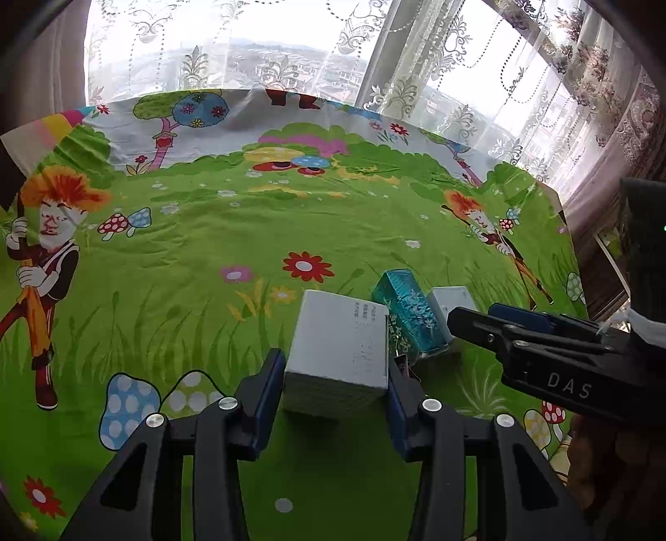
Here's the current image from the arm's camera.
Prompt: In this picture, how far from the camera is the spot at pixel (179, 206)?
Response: ~218 millimetres.

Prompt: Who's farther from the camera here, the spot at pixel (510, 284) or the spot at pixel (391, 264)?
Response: The spot at pixel (510, 284).

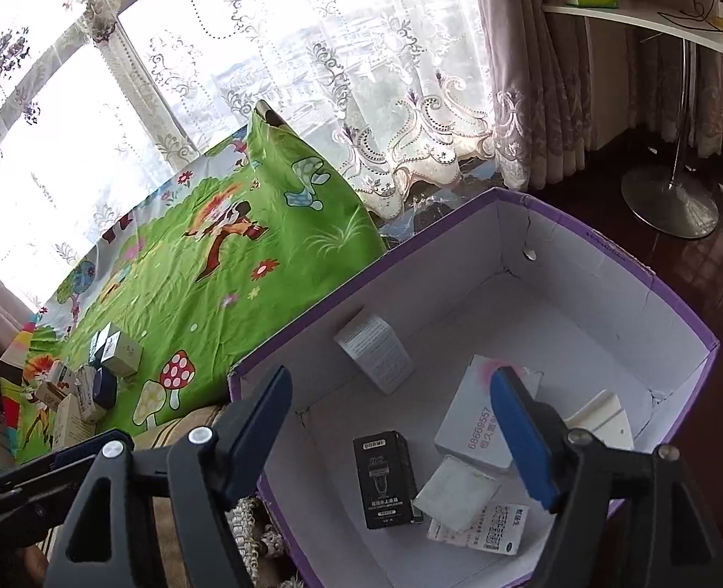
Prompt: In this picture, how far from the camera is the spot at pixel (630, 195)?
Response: ~879 millimetres.

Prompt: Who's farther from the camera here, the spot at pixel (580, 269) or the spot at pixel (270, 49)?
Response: The spot at pixel (270, 49).

